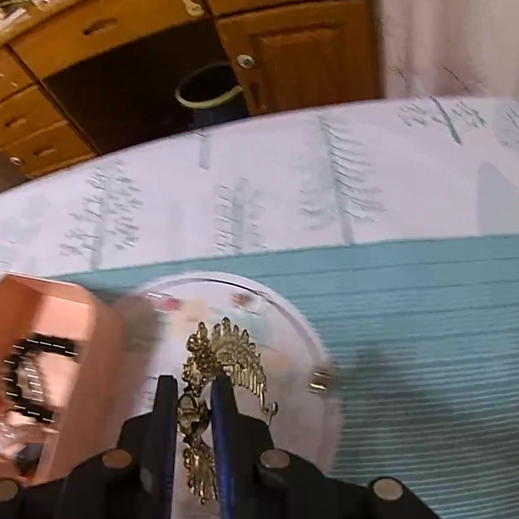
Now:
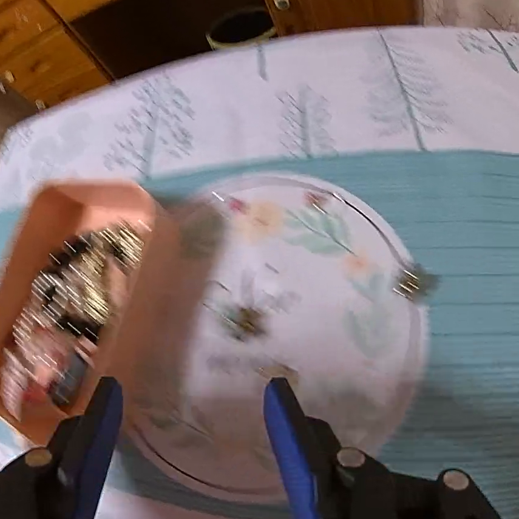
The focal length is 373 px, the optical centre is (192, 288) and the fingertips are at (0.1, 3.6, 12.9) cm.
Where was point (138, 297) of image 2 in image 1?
[82, 389]
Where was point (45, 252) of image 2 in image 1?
[8, 337]
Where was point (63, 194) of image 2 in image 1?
[21, 283]
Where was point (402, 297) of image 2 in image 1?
[316, 392]
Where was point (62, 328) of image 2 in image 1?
[22, 411]
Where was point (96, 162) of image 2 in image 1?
[53, 249]
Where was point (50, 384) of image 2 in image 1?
[13, 459]
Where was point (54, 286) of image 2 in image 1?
[15, 371]
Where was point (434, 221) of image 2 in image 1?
[352, 317]
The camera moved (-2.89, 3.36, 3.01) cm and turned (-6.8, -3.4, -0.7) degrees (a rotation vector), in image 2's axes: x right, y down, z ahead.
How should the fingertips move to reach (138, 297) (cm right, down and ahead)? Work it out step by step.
Match in image 1: (82, 389)
Lens distortion: too large to triangulate
Estimated depth ≈ 21.6 cm
Right of the camera = (x - centre x) * depth / focal length = (138 - 192) * 21.6 / 373 = -3.1 cm
Down from the camera = (y - centre y) * depth / focal length = (297 - 288) * 21.6 / 373 = 0.5 cm
Offset = (right, down, depth) - fingertips = (-3.1, 0.5, 21.6) - (0.1, 3.6, 12.9) = (-3.2, -3.1, 8.7) cm
Between the fingers? no
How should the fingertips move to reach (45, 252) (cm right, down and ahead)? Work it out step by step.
Match in image 1: (8, 337)
Lens distortion: too large to triangulate
Estimated depth ≈ 29.0 cm
Right of the camera ≈ -12.2 cm
Down from the camera ≈ -2.9 cm
Offset = (right, down, depth) - fingertips = (-12.2, -2.9, 29.0) - (0.1, 3.6, 12.9) = (-12.3, -6.5, 16.1) cm
Between the fingers? no
